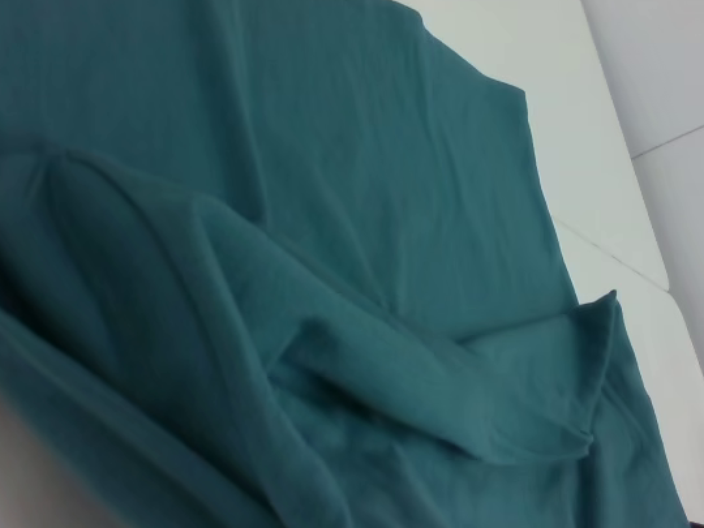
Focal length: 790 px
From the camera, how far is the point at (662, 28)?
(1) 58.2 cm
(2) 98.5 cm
2
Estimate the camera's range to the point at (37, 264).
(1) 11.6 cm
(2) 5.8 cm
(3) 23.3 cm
3
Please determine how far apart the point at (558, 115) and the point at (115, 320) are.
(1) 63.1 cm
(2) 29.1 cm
1
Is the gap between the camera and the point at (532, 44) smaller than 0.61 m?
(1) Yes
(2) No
2
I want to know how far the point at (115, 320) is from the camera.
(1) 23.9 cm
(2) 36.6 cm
1
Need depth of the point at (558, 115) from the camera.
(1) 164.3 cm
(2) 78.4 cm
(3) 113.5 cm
2
